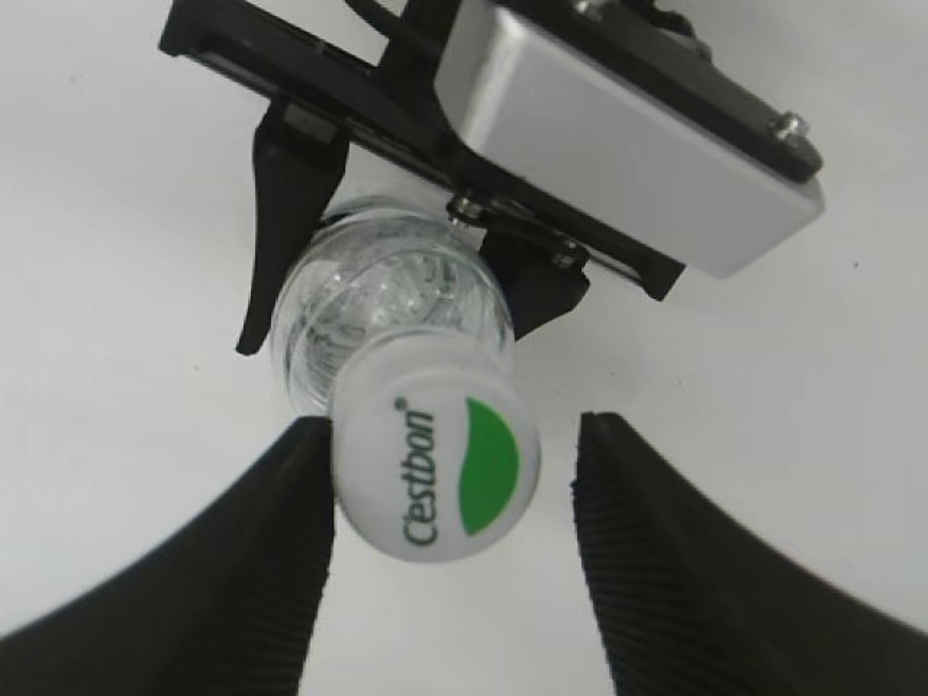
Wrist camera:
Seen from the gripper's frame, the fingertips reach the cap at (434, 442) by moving 0.2 inches left, 0.6 inches up and 0.6 inches back.
